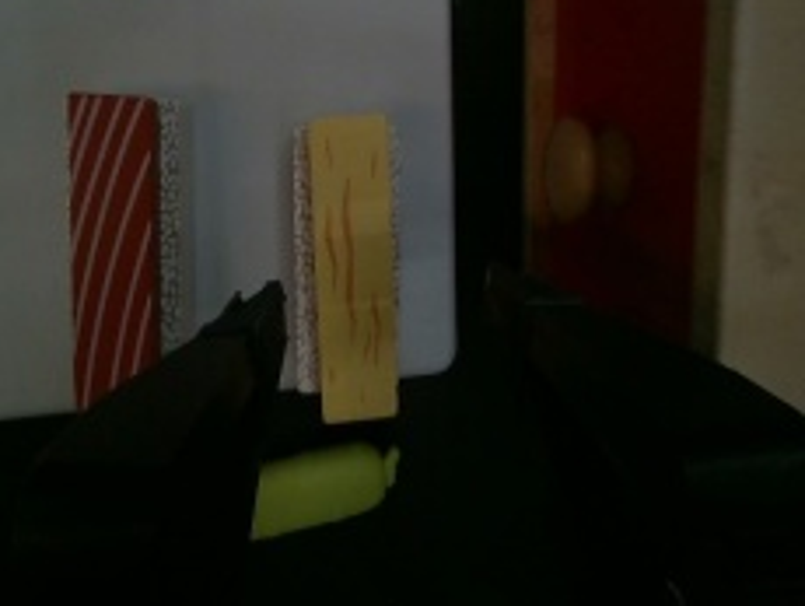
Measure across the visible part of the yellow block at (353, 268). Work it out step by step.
Physical size ≈ 2.6 cm
Opposite edges: (318, 270), (395, 266)
Size in the image = √((395 - 318)² + (270 - 266)²) = 77 px
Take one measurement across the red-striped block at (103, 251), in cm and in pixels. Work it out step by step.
Physical size ≈ 2.6 cm
Opposite edges: (70, 252), (154, 250)
Size in the image = √((154 - 70)² + (252 - 250)²) = 84 px
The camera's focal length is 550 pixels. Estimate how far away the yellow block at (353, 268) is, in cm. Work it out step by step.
Distance from the camera = focal length · physical size / size in the image = 550 · 2.6 / 77 = 18.6 cm
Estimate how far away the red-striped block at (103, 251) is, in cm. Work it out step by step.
Distance from the camera = focal length · physical size / size in the image = 550 · 2.6 / 84 = 17.0 cm
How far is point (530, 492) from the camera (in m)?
0.23
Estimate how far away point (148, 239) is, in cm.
17.5
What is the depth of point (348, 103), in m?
0.21
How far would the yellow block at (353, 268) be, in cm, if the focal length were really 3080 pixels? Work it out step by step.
Distance from the camera = focal length · physical size / size in the image = 3080 · 2.6 / 77 = 104.0 cm
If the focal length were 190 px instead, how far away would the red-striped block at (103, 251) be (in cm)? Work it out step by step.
Distance from the camera = focal length · physical size / size in the image = 190 · 2.6 / 84 = 5.9 cm
